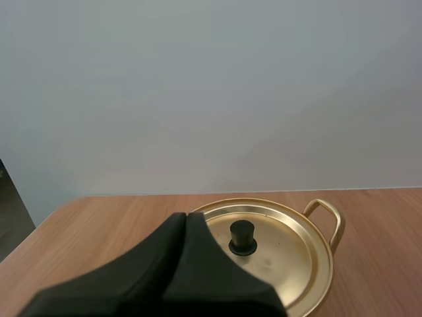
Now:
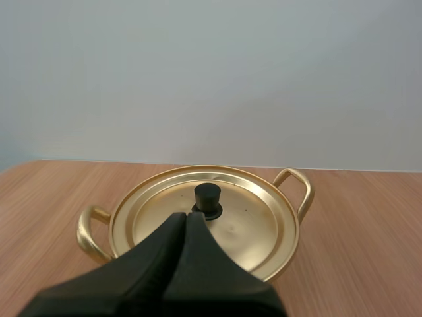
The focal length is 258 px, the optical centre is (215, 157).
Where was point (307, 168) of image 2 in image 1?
[337, 189]
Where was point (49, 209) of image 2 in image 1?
[97, 244]
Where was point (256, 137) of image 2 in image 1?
[283, 163]
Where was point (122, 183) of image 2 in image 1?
[160, 215]
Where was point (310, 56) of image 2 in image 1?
[329, 84]
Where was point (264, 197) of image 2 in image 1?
[296, 228]
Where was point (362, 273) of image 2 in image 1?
[406, 301]
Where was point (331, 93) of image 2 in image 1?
[354, 116]
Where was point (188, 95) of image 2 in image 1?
[216, 130]
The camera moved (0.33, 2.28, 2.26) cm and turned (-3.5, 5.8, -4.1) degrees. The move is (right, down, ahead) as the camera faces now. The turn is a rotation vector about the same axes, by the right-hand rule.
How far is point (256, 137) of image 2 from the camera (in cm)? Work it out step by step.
Match in image 1: (283, 163)
Lens distortion: small
Corrected for the turn = (283, 163) rotated by (3.5, -5.8, 4.1) degrees = (256, 151)
Disparity in y = 151 - 137 = 14 px
Pixels from centre = 151 - 157 = -6 px
Depth = (focal length · move down - pixels from centre · move ahead) / disparity = (258 · 2.28 - (-6) · 2.26) / 14 = (588.24 - (-13.56)) / 14 = 601.8 / 14 = 43.0 cm
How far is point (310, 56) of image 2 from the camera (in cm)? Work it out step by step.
Match in image 1: (329, 84)
Lens distortion: small
Corrected for the turn = (329, 84) rotated by (3.5, -5.8, 4.1) degrees = (306, 77)
Disparity in y = 77 - 56 = 21 px
Pixels from centre = 77 - 157 = -80 px
Depth = (focal length · move down - pixels from centre · move ahead) / disparity = (258 · 2.28 - (-80) · 2.26) / 21 = (588.24 - (-180.8)) / 21 = 769.04 / 21 = 36.6 cm
